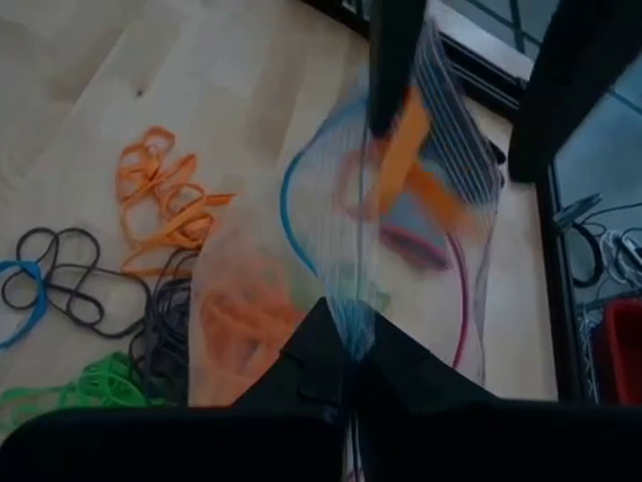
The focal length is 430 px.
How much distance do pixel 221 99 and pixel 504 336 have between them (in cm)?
36.8

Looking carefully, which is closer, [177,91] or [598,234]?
[177,91]

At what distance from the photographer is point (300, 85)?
0.468 metres

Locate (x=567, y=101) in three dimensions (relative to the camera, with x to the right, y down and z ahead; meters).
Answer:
(0.057, -0.032, 0.102)

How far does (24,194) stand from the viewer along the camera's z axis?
29.1 centimetres

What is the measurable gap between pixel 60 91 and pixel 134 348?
216 millimetres

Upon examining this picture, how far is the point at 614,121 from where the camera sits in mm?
2861

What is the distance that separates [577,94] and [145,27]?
412 millimetres

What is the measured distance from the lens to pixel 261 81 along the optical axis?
0.443 metres

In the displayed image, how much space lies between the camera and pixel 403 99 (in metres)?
0.112

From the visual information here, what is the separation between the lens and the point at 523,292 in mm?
494

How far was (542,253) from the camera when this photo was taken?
1.773 feet

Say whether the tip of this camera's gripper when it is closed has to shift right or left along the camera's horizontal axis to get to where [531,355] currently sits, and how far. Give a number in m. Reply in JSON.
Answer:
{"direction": "right", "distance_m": 0.212}

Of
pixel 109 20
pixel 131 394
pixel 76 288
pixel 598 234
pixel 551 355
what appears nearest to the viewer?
pixel 131 394

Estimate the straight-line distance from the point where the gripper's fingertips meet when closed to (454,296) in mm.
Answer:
358

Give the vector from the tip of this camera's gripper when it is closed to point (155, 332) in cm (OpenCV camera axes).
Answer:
(-11.8, 4.4, 18.1)

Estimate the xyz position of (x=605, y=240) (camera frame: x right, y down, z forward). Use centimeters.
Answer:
(135.8, -0.3, 213.3)

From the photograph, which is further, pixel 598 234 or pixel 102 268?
pixel 598 234

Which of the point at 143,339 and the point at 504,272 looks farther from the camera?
the point at 504,272

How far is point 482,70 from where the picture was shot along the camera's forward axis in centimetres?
62.9

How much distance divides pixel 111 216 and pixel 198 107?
137mm

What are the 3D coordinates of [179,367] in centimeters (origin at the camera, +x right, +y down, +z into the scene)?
(-9.4, 8.4, 28.4)

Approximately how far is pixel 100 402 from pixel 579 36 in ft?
0.936

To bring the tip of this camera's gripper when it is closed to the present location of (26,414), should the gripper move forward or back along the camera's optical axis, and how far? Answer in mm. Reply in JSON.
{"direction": "forward", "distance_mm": 130}

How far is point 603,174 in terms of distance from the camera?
2.469 meters

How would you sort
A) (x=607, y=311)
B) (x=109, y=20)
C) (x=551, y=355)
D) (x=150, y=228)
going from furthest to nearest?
1. (x=607, y=311)
2. (x=551, y=355)
3. (x=109, y=20)
4. (x=150, y=228)

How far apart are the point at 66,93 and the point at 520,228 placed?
1.656 ft
